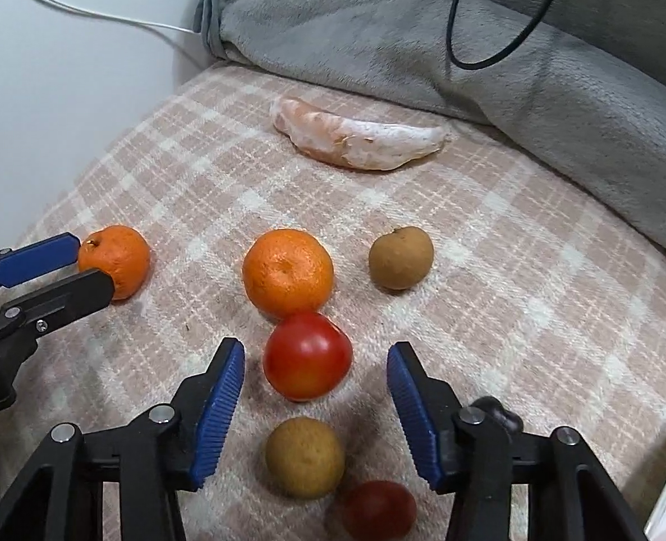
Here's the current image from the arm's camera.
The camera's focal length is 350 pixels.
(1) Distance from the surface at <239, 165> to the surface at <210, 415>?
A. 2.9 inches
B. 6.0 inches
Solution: B
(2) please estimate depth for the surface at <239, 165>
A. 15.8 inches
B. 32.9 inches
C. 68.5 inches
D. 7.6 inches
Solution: D
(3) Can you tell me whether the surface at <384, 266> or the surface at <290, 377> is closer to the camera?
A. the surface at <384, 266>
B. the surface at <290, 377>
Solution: B
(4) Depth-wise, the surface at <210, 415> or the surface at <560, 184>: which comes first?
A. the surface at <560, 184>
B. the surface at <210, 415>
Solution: B
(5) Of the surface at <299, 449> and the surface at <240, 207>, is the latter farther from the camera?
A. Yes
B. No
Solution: A
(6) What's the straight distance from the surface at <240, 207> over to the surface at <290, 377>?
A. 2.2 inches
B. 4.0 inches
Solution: B
